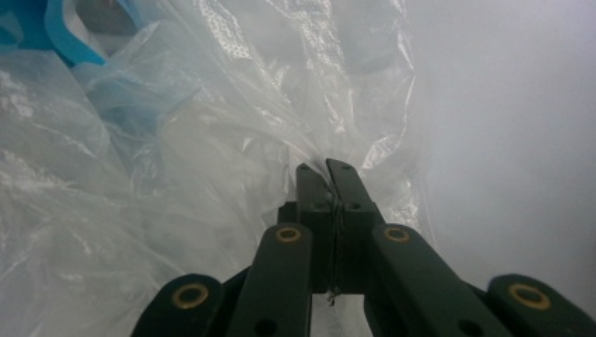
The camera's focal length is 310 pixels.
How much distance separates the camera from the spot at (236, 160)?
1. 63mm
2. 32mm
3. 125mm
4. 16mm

3

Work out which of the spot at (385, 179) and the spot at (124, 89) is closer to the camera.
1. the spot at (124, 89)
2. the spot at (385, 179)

2

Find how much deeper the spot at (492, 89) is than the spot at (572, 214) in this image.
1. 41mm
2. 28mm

2

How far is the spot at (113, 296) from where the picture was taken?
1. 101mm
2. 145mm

1

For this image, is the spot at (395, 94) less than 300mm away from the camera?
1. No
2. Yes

2

